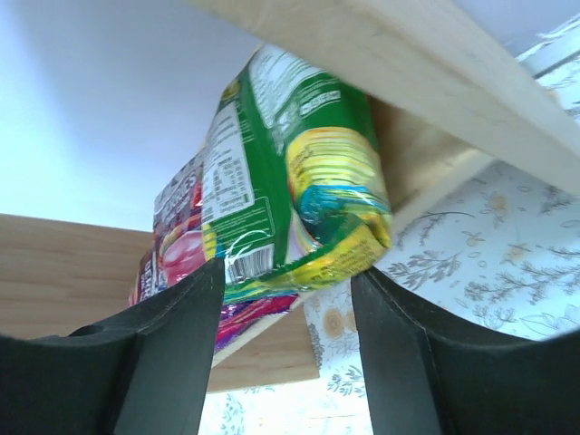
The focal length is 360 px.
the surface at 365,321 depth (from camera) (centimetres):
11.9
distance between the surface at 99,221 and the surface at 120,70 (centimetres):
40.0
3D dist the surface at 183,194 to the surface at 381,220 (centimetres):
15.9
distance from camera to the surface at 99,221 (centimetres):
66.0
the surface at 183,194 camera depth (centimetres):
24.3
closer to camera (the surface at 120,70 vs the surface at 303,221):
surface at 303,221
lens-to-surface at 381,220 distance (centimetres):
12.5
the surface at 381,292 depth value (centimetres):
10.3
